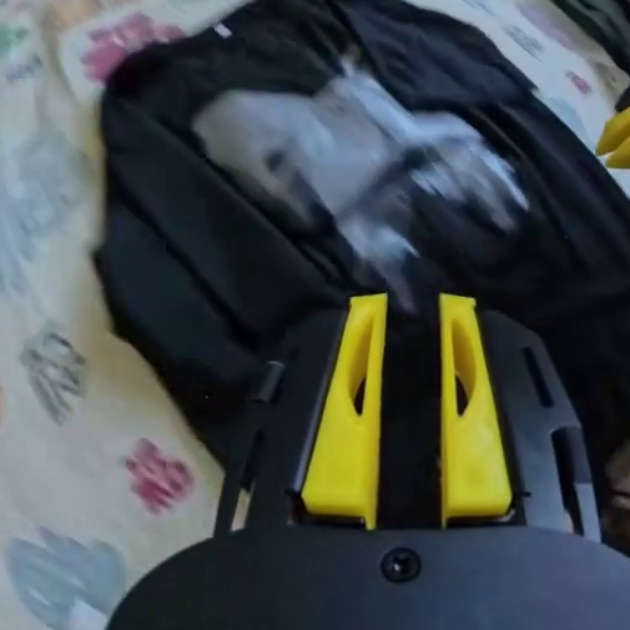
<question>Camera-to-surface at <322, 122> range? Use cm.</question>
<answer>31.0</answer>
<question>From where this photo was taken, how far away is the surface at <530, 92>? Use cm.</question>
<answer>32.4</answer>
<question>Which of the surface at <484, 13> and the surface at <218, 288> is at the greater distance from the camera?</question>
<answer>surface at <484, 13></answer>
<question>Does the surface at <142, 150> lie beyond 20 cm of the camera?</question>
<answer>Yes</answer>
<question>Check whether the distance from the camera to the surface at <326, 205> exceeds 22 cm.</question>
<answer>Yes</answer>
<question>Estimate how far from the lens the surface at <626, 216> is. Use cm.</question>
<answer>28.6</answer>
